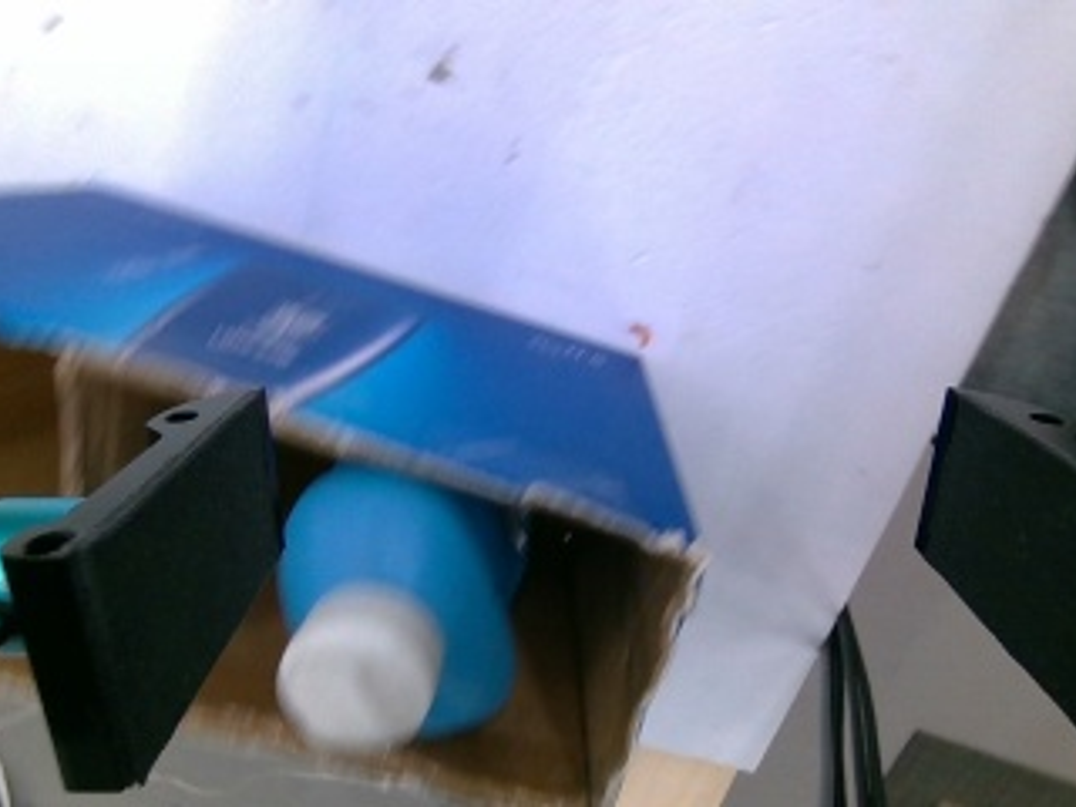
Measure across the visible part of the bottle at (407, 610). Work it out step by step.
Real size: about 5.5 cm
Edge pixels: (279, 606), (504, 613)
Size in pixels = sqrt((504 - 279)^2 + (613 - 606)^2) = 225 px
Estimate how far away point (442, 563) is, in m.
0.168
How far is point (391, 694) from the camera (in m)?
0.147
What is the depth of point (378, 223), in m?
0.308
